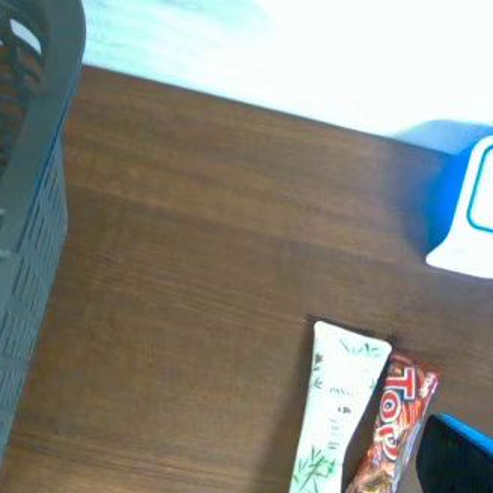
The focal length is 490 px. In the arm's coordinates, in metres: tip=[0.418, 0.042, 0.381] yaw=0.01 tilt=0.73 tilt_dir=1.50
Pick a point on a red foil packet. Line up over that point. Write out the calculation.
Red foil packet: pixel (412, 379)
Spot straight below the gripper: (151, 416)
Offset right in the image ~ 0.252 m
Offset up in the image ~ 0.036 m
Image right, in the arm's axes = (cos(yaw), sin(yaw)) = (cos(0.01), sin(0.01)) = (1.000, 0.010)
Image up, in the arm's axes = (-sin(yaw), cos(yaw)) = (-0.010, 1.000)
Move = offset right * image right + offset up * image up = 0.252 * (1.000, 0.010) + 0.036 * (-0.010, 1.000) = (0.252, 0.039) m
Target = tip + move = (0.418, 0.042) + (0.252, 0.039) = (0.670, 0.081) m
Length of the move = sqrt(0.252**2 + 0.039**2) = 0.255 m
Already lined up (within 0.02 m)? 0.255 >= 0.02, so no
